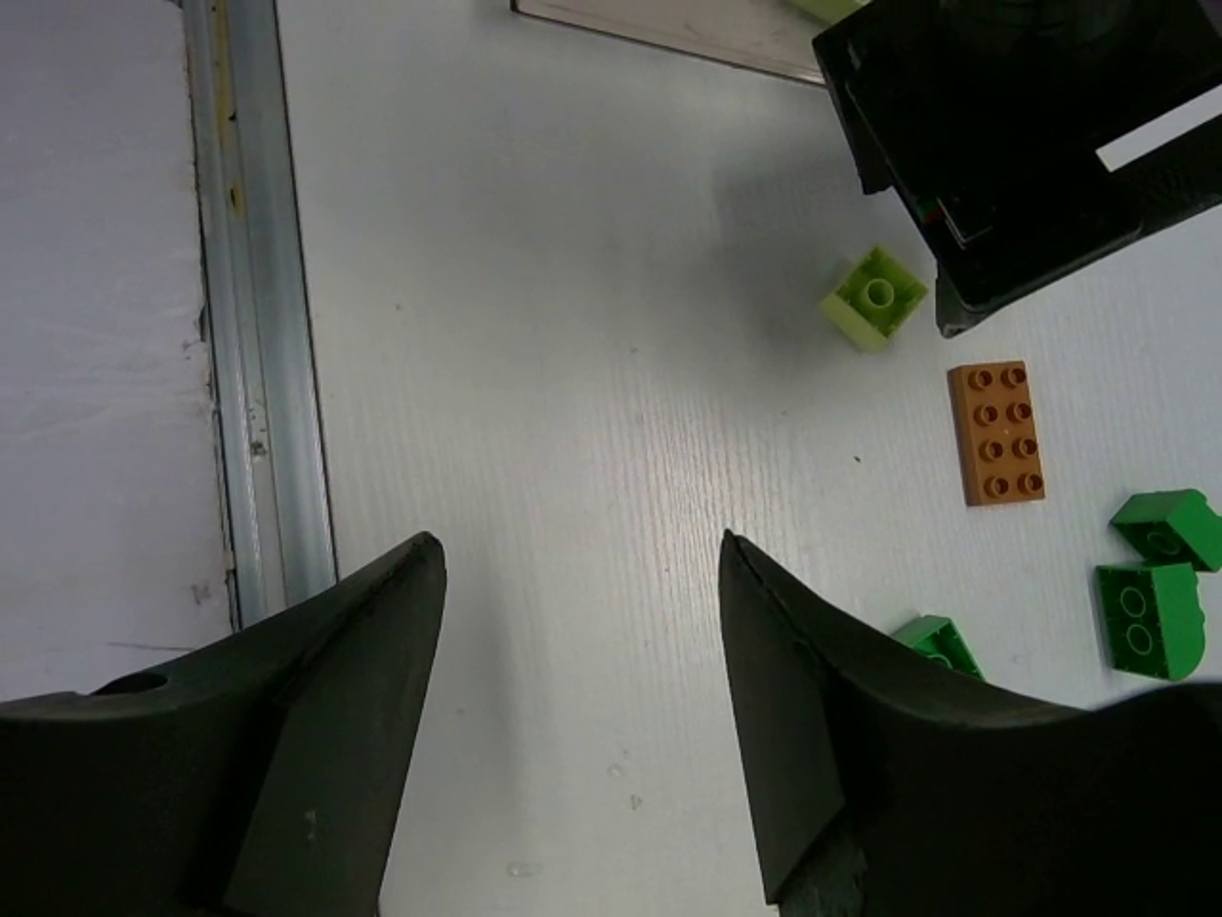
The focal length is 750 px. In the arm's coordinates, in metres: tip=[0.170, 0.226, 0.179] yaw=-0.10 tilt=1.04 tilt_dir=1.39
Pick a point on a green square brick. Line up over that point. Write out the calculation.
Green square brick: pixel (1173, 526)
Going straight down, the gripper lands at: (546, 566)
Gap right in the image ≈ 0.262 m
Gap up in the image ≈ 0.017 m
Image right, in the arm's axes = (cos(yaw), sin(yaw)) = (cos(-0.10), sin(-0.10)) = (0.995, -0.100)
Image up, in the arm's axes = (-sin(yaw), cos(yaw)) = (0.100, 0.995)
Move = gap right × image right + gap up × image up = 0.262 × (0.995, -0.100) + 0.017 × (0.100, 0.995) = (0.262, -0.009) m
New position = tip + move = (0.170, 0.226) + (0.262, -0.009) = (0.432, 0.217) m
Length of the move = √(0.262² + (-0.009)²) = 0.262 m
Lined up already (within 0.02 m)? 0.262 ≥ 0.02, so no
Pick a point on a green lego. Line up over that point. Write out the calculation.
Green lego: pixel (881, 295)
Going straight down, the gripper lands at: (546, 566)
Gap right in the image ≈ 0.142 m
Gap up in the image ≈ 0.118 m
Image right, in the arm's axes = (cos(yaw), sin(yaw)) = (cos(-0.10), sin(-0.10)) = (0.995, -0.100)
Image up, in the arm's axes = (-sin(yaw), cos(yaw)) = (0.100, 0.995)
Move = gap right × image right + gap up × image up = 0.142 × (0.995, -0.100) + 0.118 × (0.100, 0.995) = (0.153, 0.103) m
New position = tip + move = (0.170, 0.226) + (0.153, 0.103) = (0.323, 0.329) m
Length of the move = √(0.153² + 0.103²) = 0.184 m
Lined up already (within 0.02 m)? 0.184 ≥ 0.02, so no
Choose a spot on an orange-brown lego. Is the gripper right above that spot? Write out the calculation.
Orange-brown lego: pixel (995, 419)
Going straight down, the gripper lands at: (546, 566)
Gap right in the image ≈ 0.196 m
Gap up in the image ≈ 0.065 m
Image right, in the arm's axes = (cos(yaw), sin(yaw)) = (cos(-0.10), sin(-0.10)) = (0.995, -0.100)
Image up, in the arm's axes = (-sin(yaw), cos(yaw)) = (0.100, 0.995)
Move = gap right × image right + gap up × image up = 0.196 × (0.995, -0.100) + 0.065 × (0.100, 0.995) = (0.202, 0.045) m
New position = tip + move = (0.170, 0.226) + (0.202, 0.045) = (0.372, 0.271) m
Length of the move = √(0.202² + 0.045²) = 0.207 m
Lined up (within 0.02 m)? 0.207 ≥ 0.02, so no
